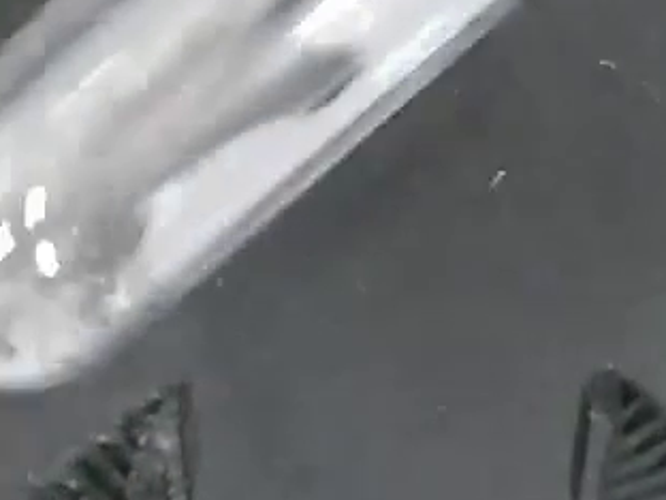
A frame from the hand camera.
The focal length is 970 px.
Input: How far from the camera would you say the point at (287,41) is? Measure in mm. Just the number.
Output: 151
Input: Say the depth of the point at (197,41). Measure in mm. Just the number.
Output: 148
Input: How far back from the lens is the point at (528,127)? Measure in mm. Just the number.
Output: 168
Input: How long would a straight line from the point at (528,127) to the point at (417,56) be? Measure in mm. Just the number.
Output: 25
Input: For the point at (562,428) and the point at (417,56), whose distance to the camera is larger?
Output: point at (562,428)
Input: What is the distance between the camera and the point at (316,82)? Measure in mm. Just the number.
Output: 155
